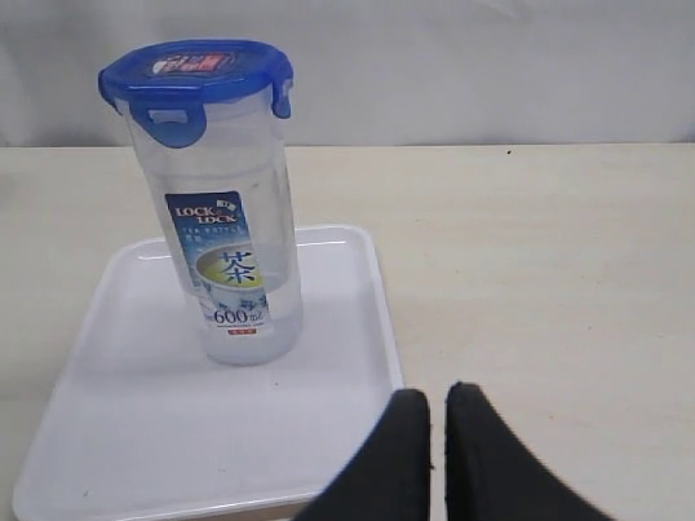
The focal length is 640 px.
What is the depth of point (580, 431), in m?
0.368
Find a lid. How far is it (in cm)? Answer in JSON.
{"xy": [195, 71], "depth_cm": 28.8}
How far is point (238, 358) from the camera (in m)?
0.405
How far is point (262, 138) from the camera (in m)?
0.306
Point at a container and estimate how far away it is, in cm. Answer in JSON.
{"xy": [234, 247], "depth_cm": 34.0}
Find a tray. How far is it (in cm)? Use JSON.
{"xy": [156, 441], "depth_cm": 36.1}
